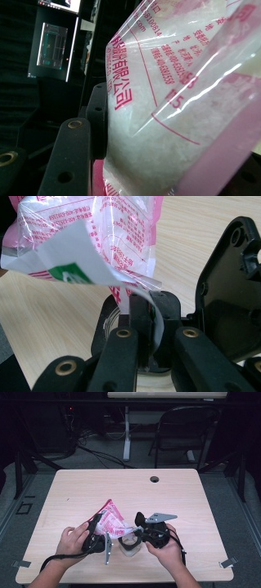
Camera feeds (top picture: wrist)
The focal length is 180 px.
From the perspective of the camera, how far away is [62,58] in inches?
62.22

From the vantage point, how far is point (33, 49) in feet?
5.018

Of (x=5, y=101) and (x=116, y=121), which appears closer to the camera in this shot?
(x=116, y=121)

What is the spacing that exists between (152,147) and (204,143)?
18 mm

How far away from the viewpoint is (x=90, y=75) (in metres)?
1.245

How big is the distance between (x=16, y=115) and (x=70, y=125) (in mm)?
2239

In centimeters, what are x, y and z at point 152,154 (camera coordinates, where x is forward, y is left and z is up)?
(6.6, -0.8, -2.1)

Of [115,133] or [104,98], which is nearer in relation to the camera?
[115,133]

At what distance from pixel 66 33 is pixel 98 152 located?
168.2cm

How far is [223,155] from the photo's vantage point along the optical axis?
2.12 inches

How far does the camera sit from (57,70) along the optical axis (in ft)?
5.231

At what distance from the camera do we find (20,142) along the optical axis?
4.770 feet

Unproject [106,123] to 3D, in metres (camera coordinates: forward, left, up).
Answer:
(0.086, 0.012, -0.013)

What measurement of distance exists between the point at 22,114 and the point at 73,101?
71.5 cm

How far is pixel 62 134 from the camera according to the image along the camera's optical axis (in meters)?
0.066

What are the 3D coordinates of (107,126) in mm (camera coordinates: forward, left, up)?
(86, 11, -14)

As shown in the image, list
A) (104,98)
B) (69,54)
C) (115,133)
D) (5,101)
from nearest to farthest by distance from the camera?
(115,133)
(104,98)
(69,54)
(5,101)

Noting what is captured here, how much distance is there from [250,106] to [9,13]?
2244 millimetres

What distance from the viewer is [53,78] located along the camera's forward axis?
5.268 feet

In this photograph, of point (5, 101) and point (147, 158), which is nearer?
point (147, 158)

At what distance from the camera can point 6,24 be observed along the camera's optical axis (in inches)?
67.74

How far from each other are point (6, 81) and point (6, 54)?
27.5cm

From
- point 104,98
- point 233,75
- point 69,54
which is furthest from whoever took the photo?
point 69,54
